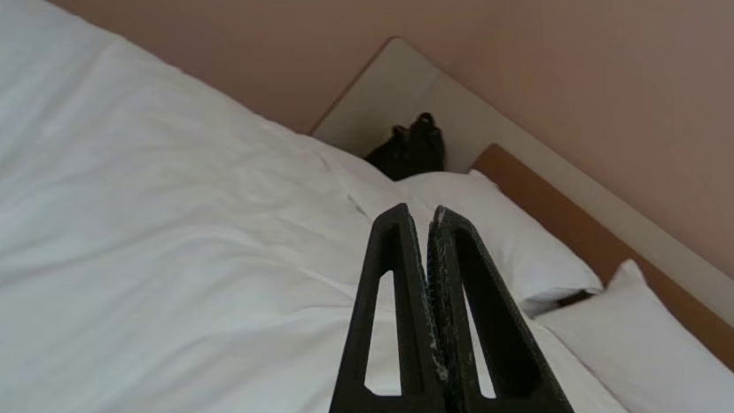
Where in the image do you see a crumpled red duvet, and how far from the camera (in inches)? This photo doesn't show any crumpled red duvet.
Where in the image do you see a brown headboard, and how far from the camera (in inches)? column 701, row 317, 69.2in
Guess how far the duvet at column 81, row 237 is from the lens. Depth: 26.2in.
